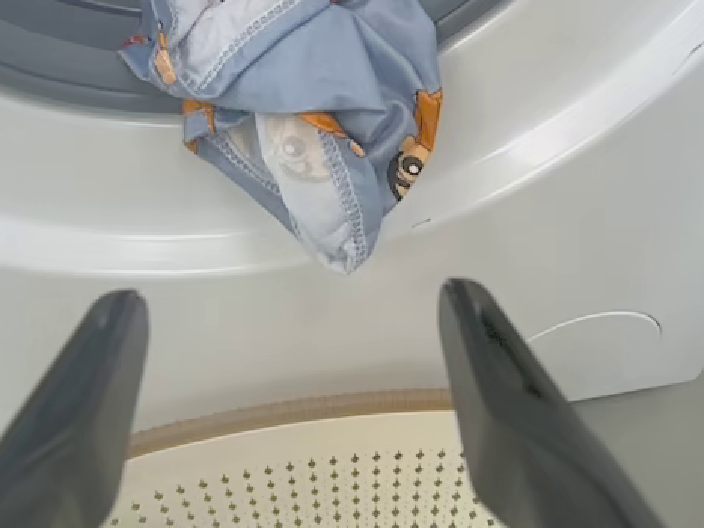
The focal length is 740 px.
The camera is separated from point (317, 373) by 0.419 metres.
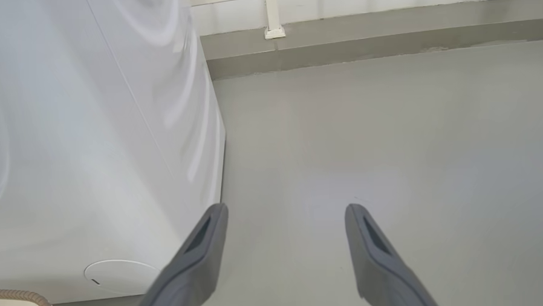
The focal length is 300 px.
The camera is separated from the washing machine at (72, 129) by 0.236 metres.
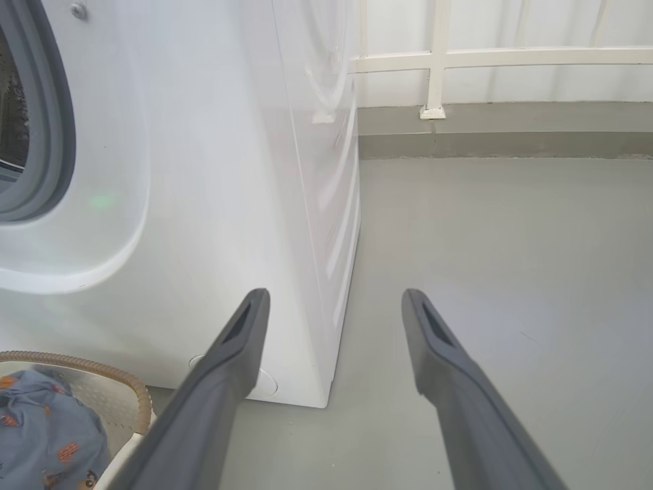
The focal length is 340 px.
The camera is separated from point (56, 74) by 0.192 metres.
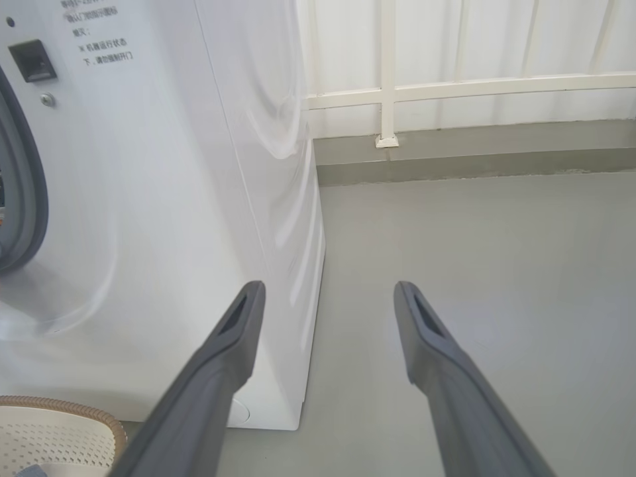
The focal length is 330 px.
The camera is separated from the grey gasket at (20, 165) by 0.221 metres.
